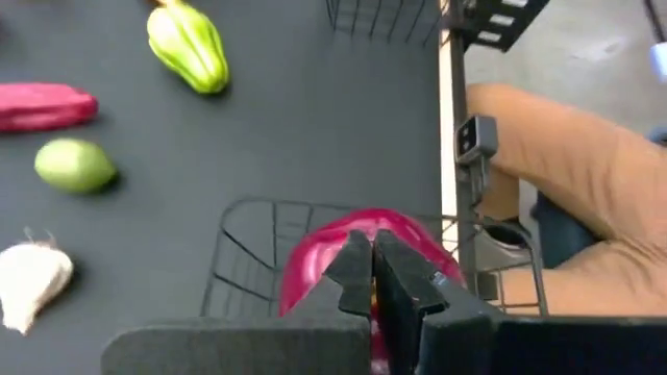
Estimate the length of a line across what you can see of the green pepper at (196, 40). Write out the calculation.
Physical size ~ 7.1 cm
Opposite edges: (169, 68), (213, 25)
Size in pixels = sqrt((213 - 169)**2 + (68 - 25)**2) = 62 px
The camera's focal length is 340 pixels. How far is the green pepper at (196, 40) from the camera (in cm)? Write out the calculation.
Depth = focal length * physical size / size in pixels = 340 * 7.1 / 62 = 38.9 cm
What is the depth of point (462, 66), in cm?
49.3
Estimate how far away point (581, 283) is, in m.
0.591
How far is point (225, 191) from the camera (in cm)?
35.3
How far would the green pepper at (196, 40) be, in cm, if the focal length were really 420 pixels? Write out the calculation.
Depth = focal length * physical size / size in pixels = 420 * 7.1 / 62 = 48.1 cm
